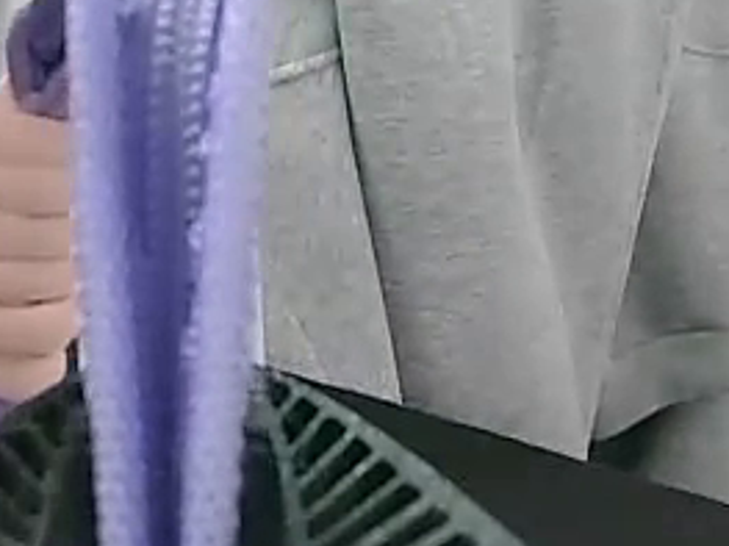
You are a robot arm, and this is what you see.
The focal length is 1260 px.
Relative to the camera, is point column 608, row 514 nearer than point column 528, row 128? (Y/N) Y
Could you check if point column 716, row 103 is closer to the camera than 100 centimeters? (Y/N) Y
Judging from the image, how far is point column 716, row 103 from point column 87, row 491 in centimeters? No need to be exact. 62 centimeters
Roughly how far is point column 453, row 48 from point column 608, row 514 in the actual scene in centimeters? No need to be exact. 19 centimeters
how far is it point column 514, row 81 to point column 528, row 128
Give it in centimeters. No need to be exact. 3 centimeters
